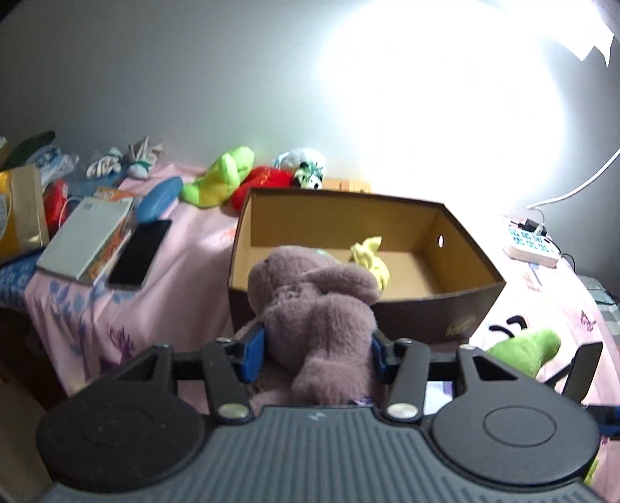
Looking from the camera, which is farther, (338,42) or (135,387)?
(338,42)

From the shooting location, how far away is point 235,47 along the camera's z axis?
1.667ft

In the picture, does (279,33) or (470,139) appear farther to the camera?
(470,139)

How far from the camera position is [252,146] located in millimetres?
662

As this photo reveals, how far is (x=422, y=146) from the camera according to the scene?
0.63m

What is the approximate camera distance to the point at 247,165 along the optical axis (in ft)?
1.97

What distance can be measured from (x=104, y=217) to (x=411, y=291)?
607 millimetres

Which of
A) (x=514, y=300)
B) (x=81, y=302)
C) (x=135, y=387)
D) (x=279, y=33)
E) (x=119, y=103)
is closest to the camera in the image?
(x=135, y=387)

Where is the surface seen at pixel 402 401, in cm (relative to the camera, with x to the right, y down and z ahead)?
(2.1, 3.6, 6.5)

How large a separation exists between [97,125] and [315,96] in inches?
26.04

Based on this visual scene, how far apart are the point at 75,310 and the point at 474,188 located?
2.985ft

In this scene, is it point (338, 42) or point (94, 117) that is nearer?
point (338, 42)

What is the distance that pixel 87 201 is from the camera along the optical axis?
0.49 meters

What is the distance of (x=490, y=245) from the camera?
58.1 centimetres

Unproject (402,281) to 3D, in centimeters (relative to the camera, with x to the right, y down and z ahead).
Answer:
(13.4, 3.9, 45.4)

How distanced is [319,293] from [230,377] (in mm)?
79

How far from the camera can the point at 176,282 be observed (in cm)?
39.9

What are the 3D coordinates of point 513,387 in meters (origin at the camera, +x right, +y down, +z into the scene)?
(0.054, 0.036, 0.061)

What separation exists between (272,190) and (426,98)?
17.22 inches

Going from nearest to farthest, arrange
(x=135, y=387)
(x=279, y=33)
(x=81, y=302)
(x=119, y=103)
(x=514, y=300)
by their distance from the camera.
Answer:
(x=135, y=387) → (x=81, y=302) → (x=514, y=300) → (x=279, y=33) → (x=119, y=103)

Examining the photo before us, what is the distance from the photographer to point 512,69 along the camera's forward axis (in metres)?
0.47

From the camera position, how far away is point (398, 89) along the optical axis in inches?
21.78

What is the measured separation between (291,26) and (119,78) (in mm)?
489
